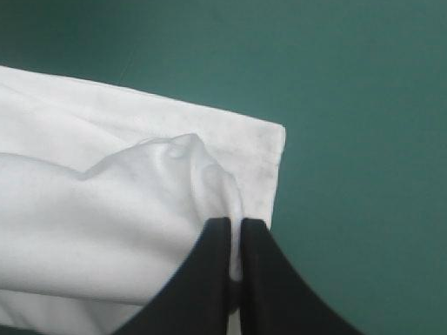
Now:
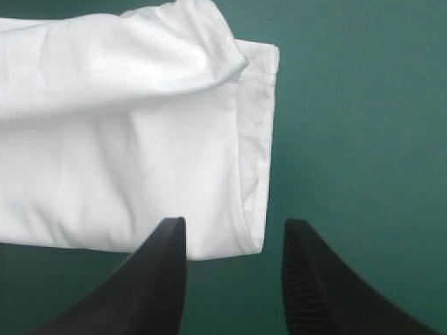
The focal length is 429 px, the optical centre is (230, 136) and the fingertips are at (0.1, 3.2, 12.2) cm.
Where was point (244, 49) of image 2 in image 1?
[251, 126]
